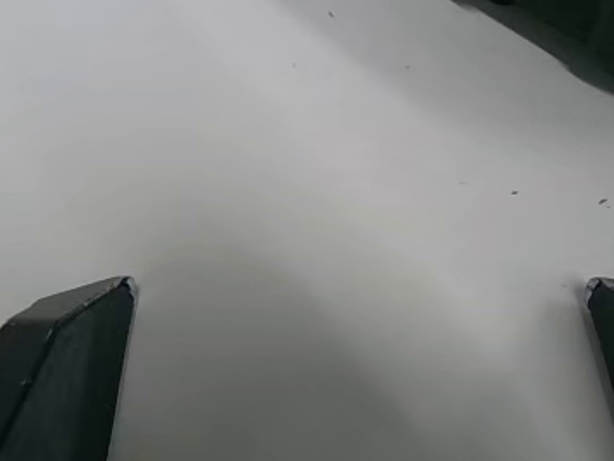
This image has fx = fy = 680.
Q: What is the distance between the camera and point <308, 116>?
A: ~0.133 metres.
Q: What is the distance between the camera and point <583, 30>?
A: ~0.127 metres.
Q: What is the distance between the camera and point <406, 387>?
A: ~0.097 metres.
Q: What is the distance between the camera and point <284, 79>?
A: ~0.140 metres.
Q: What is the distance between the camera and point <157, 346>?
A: ~0.102 metres.
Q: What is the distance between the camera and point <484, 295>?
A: ~0.106 metres.
